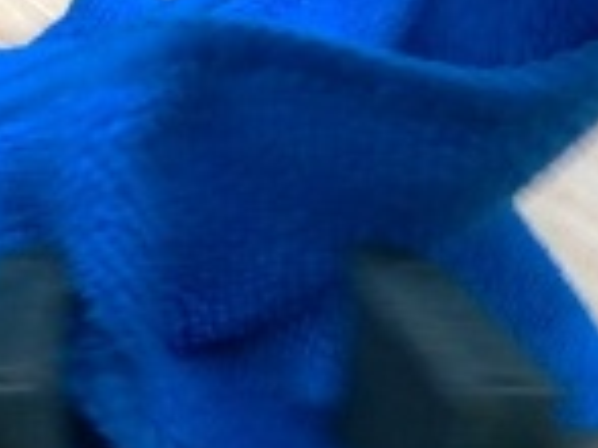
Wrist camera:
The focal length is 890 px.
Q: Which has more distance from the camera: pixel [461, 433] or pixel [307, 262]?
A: pixel [307, 262]
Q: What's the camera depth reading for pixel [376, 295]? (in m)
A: 0.091 m
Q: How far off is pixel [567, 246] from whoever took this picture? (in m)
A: 0.189 m
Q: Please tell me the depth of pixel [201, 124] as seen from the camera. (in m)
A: 0.096 m
